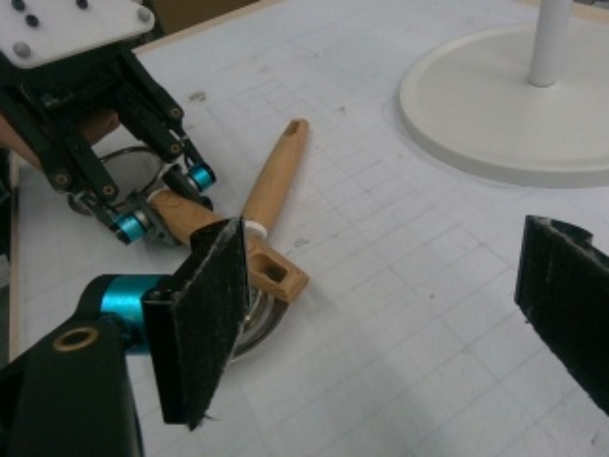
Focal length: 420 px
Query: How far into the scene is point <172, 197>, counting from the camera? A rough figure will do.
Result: 25 centimetres.
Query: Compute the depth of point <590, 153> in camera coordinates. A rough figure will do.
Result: 23 centimetres.
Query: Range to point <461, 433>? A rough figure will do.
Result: 16 centimetres.
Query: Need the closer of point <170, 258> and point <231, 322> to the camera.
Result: Point <231, 322>.
